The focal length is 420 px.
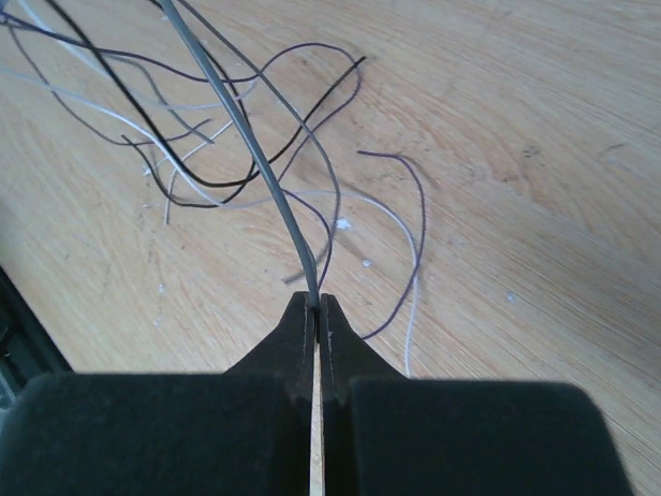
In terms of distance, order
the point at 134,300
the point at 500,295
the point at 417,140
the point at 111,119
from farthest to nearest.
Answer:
1. the point at 111,119
2. the point at 134,300
3. the point at 417,140
4. the point at 500,295

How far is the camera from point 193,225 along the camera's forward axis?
0.353m

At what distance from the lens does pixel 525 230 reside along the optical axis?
25.4 cm

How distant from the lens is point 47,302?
40.4cm

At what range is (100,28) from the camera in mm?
458

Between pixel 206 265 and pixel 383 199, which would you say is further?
pixel 206 265

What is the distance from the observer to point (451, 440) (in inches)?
1.23

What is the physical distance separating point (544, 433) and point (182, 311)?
1.110 feet

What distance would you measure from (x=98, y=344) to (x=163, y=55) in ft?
0.916

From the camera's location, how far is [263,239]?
0.324 meters

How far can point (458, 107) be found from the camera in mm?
285

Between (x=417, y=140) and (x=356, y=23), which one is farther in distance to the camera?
(x=356, y=23)

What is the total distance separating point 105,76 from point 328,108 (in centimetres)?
26.9

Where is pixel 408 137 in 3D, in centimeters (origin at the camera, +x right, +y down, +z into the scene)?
(5.4, -7.7, 29.5)

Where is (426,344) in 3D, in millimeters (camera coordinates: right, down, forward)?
(60, 60, 263)

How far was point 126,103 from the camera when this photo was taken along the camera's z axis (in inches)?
16.41

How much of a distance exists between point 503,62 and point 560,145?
70mm

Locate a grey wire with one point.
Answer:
[247, 133]
